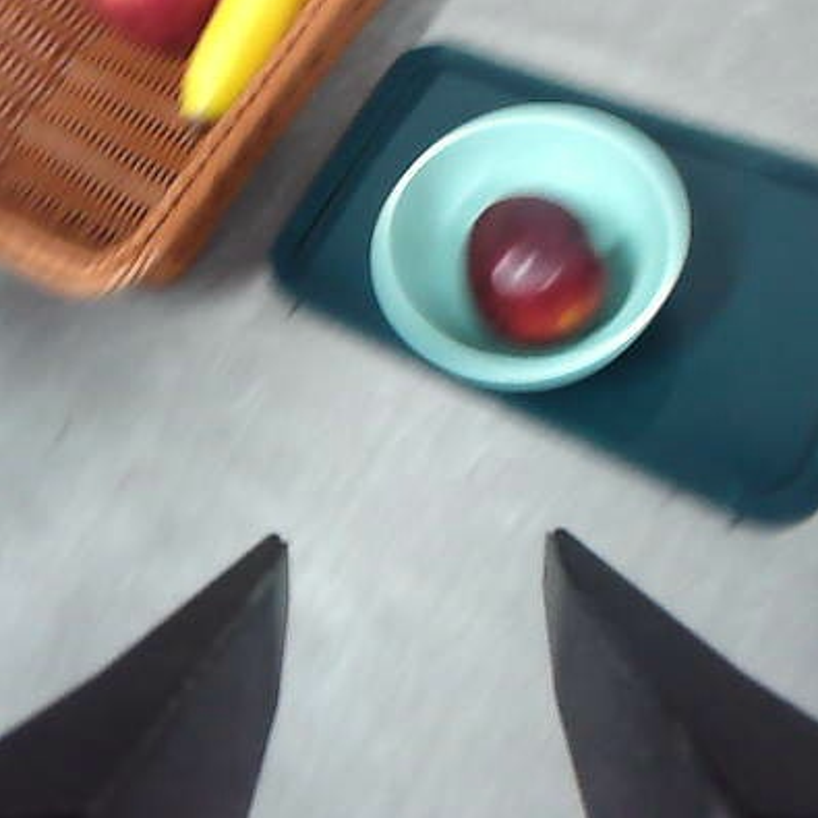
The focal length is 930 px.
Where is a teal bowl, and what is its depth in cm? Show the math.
Location: (427, 241)
Edge pixels: (433, 146), (629, 343)
Span in the image = sqrt((629 - 433)^2 + (343 - 146)^2) = 278 px
True span ≈ 11.7 cm
Depth = focal length * true span / span in the image = 930 * 11.7 / 278 = 39.1 cm
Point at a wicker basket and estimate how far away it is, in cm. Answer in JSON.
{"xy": [65, 135], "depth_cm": 50.6}
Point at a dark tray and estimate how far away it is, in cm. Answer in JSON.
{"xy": [790, 322], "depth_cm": 38.7}
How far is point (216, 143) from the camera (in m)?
0.414
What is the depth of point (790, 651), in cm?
34.0
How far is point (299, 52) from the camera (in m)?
0.429
